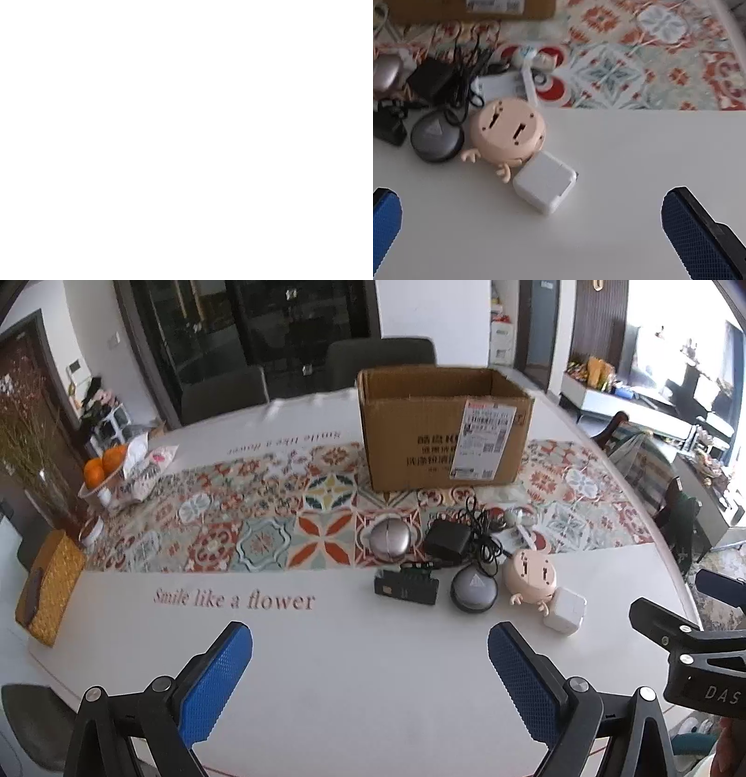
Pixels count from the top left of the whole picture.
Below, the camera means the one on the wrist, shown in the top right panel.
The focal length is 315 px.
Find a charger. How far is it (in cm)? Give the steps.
Location: (545, 181)
Edge pixels: (527, 202), (560, 160)
Span in the image = sqrt((560 - 527)^2 + (202 - 160)^2) = 53 px
Actual span: about 4.6 cm
Depth = focal length * actual span / span in the image = 315 * 4.6 / 53 = 27.3 cm
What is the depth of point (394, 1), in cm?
37.2
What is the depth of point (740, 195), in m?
0.267
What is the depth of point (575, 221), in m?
0.267
